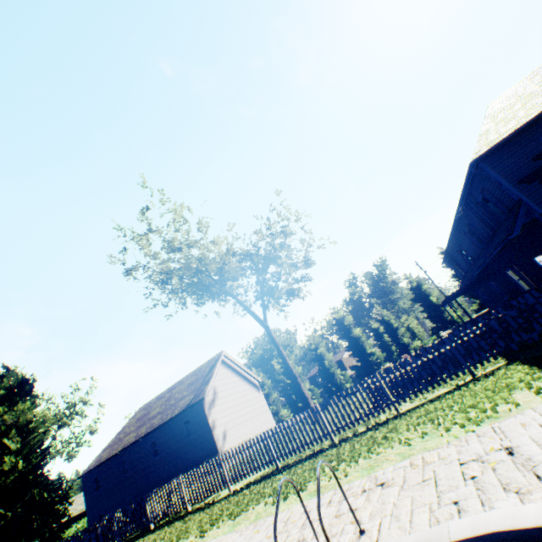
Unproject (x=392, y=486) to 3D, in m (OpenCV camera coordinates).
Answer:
(1.95, 3.47, 4.36)

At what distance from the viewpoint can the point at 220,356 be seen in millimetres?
30547

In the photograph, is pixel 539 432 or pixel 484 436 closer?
pixel 539 432

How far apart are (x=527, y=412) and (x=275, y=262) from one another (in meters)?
22.7

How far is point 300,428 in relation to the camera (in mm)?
10750

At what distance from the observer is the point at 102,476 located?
97.8 feet

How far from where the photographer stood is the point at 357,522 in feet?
11.9

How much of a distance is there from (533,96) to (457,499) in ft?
60.0

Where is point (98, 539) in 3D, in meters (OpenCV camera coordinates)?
(-9.29, 14.50, 14.61)

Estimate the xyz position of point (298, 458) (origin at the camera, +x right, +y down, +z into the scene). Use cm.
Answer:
(107, 726, 1049)

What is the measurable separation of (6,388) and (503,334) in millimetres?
25901

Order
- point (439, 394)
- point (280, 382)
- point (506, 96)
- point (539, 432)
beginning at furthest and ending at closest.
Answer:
point (280, 382), point (506, 96), point (439, 394), point (539, 432)

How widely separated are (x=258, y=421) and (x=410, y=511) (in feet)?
98.1

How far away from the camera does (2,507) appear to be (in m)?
14.4

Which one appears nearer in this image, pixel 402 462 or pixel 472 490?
pixel 472 490

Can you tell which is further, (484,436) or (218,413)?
(218,413)

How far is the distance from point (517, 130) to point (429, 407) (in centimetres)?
1216

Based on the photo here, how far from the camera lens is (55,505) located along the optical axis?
51.7 feet

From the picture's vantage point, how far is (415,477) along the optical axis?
427 centimetres

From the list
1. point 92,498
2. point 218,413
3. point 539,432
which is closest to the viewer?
point 539,432

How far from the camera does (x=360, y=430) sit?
9773mm

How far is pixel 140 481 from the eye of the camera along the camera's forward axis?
2711 cm

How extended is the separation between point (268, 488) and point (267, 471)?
10.7ft
